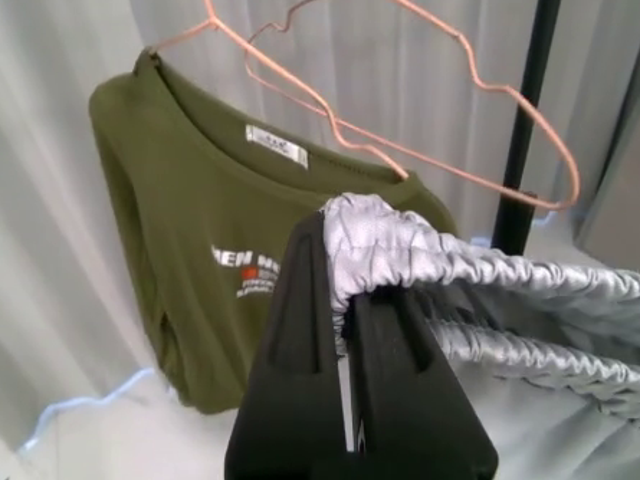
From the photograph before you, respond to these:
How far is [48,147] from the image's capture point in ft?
2.927

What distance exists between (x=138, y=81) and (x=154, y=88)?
0.058 ft

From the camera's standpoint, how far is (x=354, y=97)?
1144 mm

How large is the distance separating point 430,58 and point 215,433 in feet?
3.624

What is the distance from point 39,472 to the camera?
3.722 ft

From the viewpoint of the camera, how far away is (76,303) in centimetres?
111.8

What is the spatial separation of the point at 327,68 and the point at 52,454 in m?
1.197

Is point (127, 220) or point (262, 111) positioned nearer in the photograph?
point (127, 220)

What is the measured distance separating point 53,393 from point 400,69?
1270 mm

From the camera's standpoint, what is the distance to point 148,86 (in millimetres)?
394

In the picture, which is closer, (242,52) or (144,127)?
(144,127)

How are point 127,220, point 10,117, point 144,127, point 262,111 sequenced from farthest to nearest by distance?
point 262,111 → point 10,117 → point 127,220 → point 144,127

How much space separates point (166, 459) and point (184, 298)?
31.19 inches

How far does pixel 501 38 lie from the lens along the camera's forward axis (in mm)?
1211

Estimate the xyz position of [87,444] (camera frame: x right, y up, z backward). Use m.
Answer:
(-0.614, -0.542, -1.188)

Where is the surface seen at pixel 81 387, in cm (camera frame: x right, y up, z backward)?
(-66.3, -41.1, -125.4)

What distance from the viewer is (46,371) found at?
1.201 m

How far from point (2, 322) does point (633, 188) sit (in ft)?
5.906

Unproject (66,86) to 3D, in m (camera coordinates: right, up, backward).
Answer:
(-0.481, 0.292, -0.855)

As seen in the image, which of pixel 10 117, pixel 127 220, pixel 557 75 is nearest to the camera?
pixel 127 220

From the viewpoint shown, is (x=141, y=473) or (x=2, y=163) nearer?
(x=2, y=163)

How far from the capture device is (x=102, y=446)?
1.182 m

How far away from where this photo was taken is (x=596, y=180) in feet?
5.722
